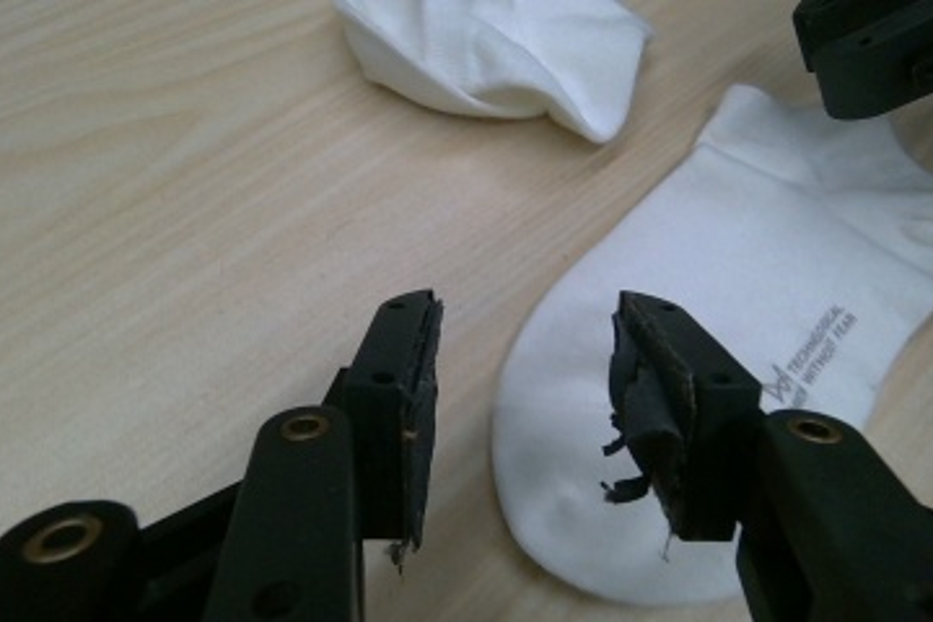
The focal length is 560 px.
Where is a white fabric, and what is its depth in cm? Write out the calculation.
Position in the image: (509, 58)
Endpoints: (364, 71), (636, 71)
Span in the image = 636 − 364 = 272 px
Real span ≈ 8.4 cm
Depth = focal length × real span / span in the image = 560 × 8.4 / 272 = 17.3 cm
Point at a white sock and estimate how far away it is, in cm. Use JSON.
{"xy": [809, 242], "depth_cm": 17.1}
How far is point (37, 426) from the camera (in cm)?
12.0
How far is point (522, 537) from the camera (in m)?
0.121
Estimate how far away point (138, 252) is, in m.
0.143
